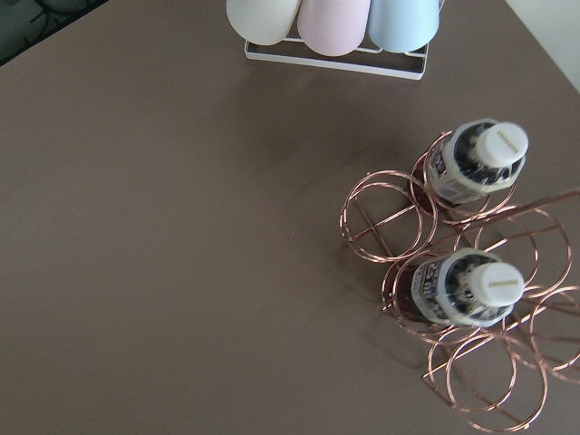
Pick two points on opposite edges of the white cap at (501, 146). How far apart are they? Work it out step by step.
Real size ≈ 3.7 cm
Edge pixels: (491, 127), (511, 163)
Apparent size = √((511 − 491)² + (163 − 127)²) = 41 px
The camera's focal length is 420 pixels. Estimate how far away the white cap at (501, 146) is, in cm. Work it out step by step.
Depth = focal length × real size / apparent size = 420 × 3.7 / 41 = 37.9 cm
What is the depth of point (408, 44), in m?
0.41
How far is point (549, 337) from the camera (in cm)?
48.8
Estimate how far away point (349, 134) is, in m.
0.54
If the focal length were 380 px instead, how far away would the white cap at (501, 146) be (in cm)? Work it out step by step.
Depth = focal length × real size / apparent size = 380 × 3.7 / 41 = 34.3 cm
